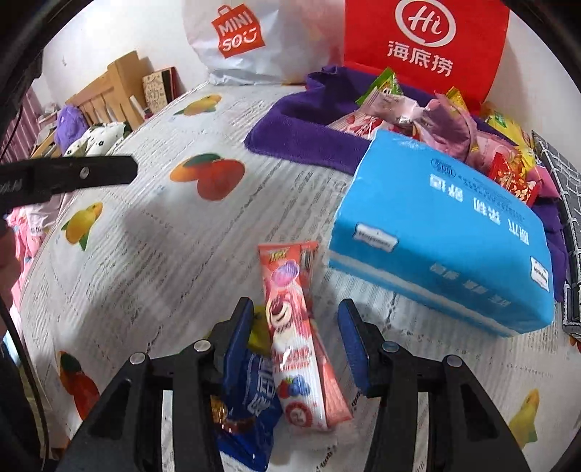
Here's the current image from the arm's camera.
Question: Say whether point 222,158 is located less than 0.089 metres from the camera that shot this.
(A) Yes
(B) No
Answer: B

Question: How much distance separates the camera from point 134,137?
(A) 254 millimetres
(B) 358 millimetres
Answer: A

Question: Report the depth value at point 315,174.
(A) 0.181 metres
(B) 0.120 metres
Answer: A

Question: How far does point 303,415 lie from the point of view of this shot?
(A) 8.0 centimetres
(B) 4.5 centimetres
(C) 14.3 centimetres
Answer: A

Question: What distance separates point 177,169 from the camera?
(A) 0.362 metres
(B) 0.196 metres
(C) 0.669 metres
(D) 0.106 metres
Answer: B

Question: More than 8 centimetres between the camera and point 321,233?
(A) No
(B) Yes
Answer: B

